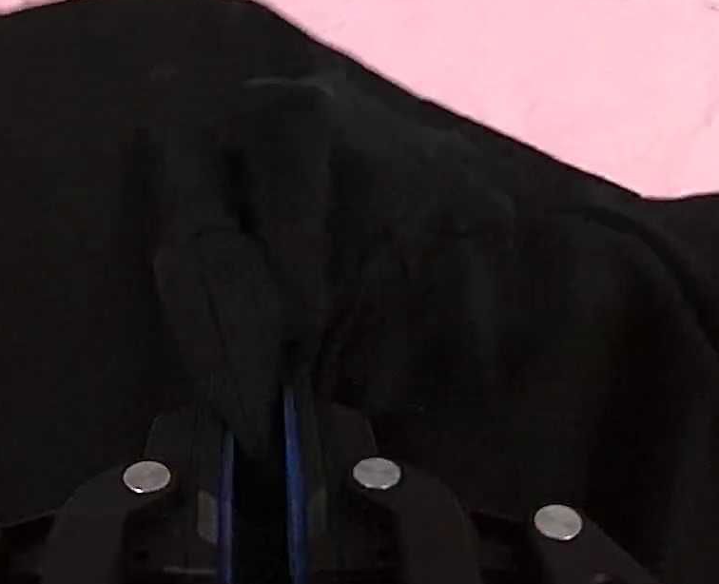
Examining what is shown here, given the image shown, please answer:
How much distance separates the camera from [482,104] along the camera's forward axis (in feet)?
0.698

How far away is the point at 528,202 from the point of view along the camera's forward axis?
15.7 cm

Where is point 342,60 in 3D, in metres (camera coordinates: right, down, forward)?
(-0.005, -0.088, 0.213)

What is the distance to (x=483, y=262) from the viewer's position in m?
0.144

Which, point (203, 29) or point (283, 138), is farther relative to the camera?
point (203, 29)

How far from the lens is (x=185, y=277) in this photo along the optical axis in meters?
0.133

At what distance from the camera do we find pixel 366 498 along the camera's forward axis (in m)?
0.078

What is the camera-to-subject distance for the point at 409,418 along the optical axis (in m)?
0.133

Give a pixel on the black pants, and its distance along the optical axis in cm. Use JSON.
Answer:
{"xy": [252, 260], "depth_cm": 13.4}

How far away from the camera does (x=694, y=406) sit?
0.373 feet

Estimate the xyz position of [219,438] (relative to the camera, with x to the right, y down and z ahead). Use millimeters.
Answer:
(-24, 26, 100)

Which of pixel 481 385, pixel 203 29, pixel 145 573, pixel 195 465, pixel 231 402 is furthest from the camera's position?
pixel 203 29

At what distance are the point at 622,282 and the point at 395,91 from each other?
113 mm

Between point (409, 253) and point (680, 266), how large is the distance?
69 millimetres

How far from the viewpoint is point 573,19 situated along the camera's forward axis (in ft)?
0.775

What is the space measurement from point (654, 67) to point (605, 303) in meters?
0.150

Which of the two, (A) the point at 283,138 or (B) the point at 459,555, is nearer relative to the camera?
(B) the point at 459,555

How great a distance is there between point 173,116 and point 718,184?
0.671 feet
